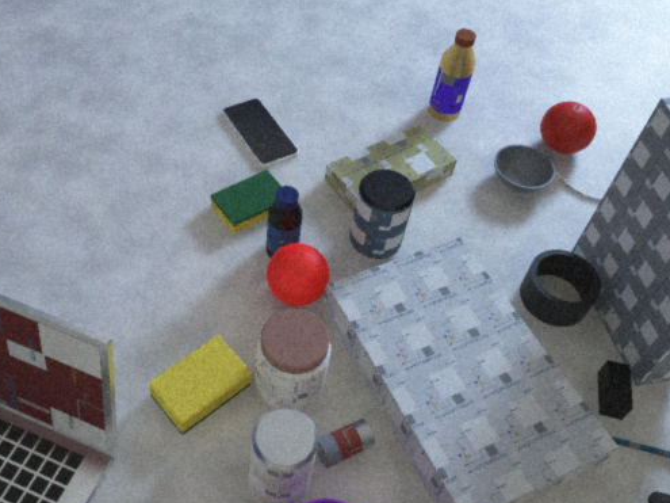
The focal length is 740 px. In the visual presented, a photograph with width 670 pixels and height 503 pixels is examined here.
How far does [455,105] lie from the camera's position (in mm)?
1204

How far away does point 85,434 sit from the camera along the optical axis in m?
0.81

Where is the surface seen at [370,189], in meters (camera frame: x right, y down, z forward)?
(0.045, -0.081, 0.970)

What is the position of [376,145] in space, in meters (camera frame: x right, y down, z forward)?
(0.063, -0.161, 1.130)

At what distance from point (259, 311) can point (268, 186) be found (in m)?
0.20

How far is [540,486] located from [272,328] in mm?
328

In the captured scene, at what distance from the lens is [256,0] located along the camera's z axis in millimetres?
1384

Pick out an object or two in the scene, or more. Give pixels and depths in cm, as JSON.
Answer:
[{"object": "can", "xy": [282, 457], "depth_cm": 72.8}, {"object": "pencil", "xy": [659, 452], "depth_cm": 90.8}]

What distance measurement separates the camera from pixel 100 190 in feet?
3.48

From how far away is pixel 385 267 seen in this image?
966mm

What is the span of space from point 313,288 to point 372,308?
0.255 ft

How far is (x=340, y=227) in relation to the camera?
1.07 metres

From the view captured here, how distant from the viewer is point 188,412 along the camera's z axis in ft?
2.75

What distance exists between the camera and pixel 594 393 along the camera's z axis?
95.4 cm
